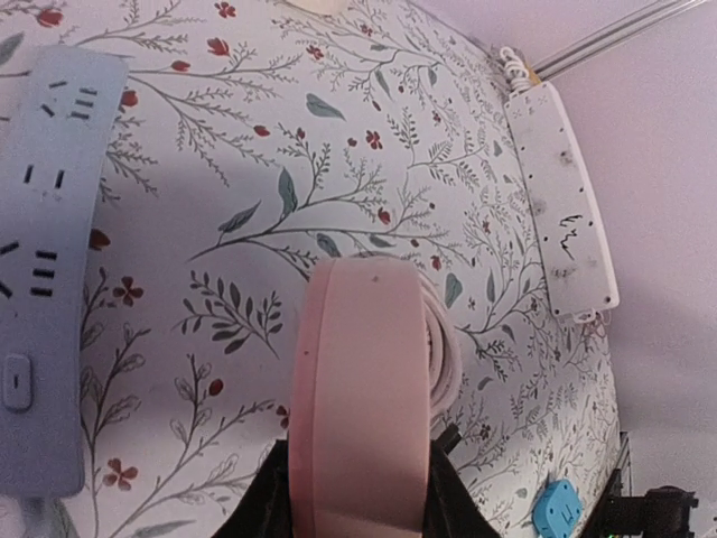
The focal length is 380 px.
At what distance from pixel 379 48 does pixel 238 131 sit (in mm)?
192

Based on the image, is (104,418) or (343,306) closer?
(343,306)

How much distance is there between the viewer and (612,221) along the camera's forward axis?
0.58m

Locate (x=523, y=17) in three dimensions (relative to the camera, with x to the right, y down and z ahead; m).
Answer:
(0.273, -0.399, 0.489)

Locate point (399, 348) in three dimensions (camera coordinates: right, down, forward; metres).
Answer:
(0.009, 0.017, 0.076)

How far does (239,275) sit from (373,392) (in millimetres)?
122

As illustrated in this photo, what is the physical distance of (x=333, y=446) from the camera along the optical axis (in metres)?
0.07

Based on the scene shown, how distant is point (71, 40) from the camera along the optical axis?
0.451 feet

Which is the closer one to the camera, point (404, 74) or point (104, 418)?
point (104, 418)

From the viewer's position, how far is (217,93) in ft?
0.63

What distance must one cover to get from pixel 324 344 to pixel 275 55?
0.730 ft

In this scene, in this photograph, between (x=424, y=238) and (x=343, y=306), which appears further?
(x=424, y=238)

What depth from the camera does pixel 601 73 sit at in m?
0.56

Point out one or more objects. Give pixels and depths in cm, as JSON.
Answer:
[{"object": "light blue power strip", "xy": [45, 281], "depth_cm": 9.7}, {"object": "white power strip", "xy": [560, 202], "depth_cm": 39.9}]

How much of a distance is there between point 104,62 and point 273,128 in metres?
0.11

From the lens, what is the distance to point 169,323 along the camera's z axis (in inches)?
5.84

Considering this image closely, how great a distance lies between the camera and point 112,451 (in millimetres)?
117

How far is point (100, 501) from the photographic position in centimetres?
10.7
